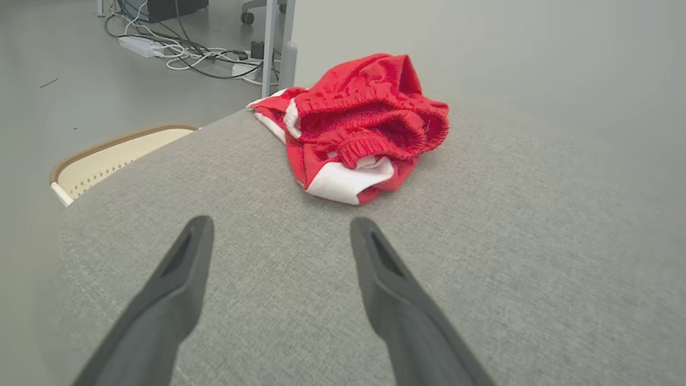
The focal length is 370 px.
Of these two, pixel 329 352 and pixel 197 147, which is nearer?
pixel 329 352

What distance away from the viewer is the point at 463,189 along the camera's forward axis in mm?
284

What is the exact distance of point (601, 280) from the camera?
0.232m

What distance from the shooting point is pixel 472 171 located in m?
0.305

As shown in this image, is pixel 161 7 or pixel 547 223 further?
pixel 161 7

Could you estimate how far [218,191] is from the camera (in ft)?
0.799

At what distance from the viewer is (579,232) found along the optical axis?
0.263m

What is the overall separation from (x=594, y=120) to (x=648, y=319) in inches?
23.88

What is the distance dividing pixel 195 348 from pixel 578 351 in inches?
7.47

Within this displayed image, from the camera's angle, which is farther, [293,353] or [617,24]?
[617,24]

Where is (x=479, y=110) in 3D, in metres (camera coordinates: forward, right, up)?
(0.413, 0.145, 0.088)

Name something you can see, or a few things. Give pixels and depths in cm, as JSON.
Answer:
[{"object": "garment", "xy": [362, 125], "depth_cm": 26.7}]

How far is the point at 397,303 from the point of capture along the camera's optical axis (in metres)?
0.078

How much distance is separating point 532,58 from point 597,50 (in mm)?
97

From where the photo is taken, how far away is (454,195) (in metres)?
0.276

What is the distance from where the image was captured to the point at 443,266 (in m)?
0.221

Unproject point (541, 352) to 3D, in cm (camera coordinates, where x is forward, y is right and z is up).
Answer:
(18.9, 9.8, -8.0)

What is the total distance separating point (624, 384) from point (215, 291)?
8.11 inches
